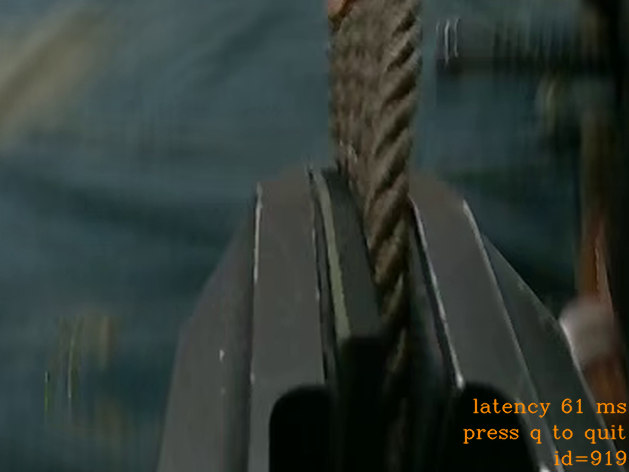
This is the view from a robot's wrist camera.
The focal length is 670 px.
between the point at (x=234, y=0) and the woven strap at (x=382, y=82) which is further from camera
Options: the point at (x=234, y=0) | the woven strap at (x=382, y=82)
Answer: the point at (x=234, y=0)
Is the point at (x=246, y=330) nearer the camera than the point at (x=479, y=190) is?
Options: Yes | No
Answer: Yes
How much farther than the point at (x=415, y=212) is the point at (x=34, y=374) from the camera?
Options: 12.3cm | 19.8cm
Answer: 12.3cm
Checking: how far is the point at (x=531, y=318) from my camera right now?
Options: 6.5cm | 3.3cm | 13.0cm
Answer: 6.5cm
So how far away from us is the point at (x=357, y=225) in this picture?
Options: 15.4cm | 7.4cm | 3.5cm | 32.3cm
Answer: 7.4cm
